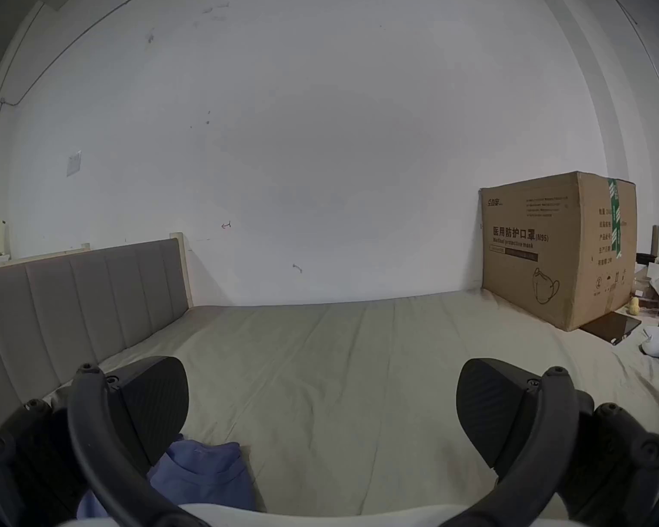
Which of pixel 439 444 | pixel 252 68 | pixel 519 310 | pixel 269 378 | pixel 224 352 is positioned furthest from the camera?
pixel 252 68

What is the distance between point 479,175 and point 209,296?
1.500 meters

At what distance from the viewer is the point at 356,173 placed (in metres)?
1.040

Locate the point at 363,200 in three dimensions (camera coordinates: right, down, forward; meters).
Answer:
(0.151, -0.279, 1.062)

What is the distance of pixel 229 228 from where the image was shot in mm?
1095

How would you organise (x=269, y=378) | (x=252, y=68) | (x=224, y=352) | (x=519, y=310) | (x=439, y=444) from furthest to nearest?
(x=252, y=68)
(x=519, y=310)
(x=224, y=352)
(x=269, y=378)
(x=439, y=444)

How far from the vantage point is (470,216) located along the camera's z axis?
1060 millimetres

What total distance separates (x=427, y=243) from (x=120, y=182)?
1752 millimetres

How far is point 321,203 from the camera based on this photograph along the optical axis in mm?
1069

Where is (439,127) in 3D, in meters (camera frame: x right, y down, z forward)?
(0.542, -0.646, 0.981)

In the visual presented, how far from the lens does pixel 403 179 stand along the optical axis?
40.93 inches

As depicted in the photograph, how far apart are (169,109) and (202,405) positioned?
1.422m

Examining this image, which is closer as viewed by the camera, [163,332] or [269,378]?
[269,378]

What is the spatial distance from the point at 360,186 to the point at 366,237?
0.234m

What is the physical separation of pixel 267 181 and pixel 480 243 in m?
1.088

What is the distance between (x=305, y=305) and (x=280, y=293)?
0.473 feet

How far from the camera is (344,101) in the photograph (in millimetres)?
976

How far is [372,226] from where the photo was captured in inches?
42.59

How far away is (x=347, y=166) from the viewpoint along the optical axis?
103.6cm

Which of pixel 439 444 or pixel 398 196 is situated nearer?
pixel 439 444

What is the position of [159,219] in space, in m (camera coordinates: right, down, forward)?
(-0.908, -0.216, 1.088)

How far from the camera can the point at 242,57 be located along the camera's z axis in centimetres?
92.7

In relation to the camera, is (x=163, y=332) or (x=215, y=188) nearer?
(x=163, y=332)
